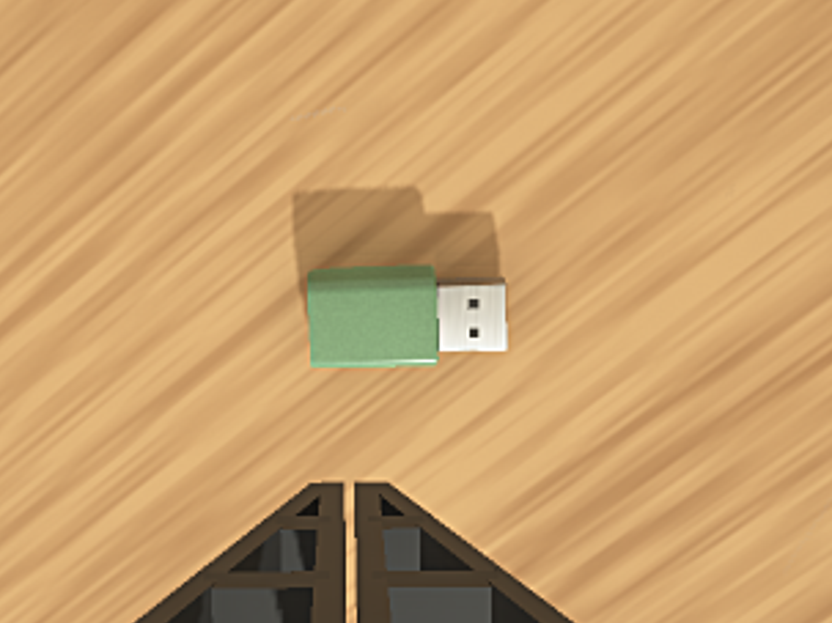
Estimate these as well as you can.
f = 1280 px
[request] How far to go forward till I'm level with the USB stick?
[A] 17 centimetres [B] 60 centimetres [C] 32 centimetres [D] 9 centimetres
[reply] [D]
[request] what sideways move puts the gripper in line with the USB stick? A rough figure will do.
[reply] 1 centimetre right.
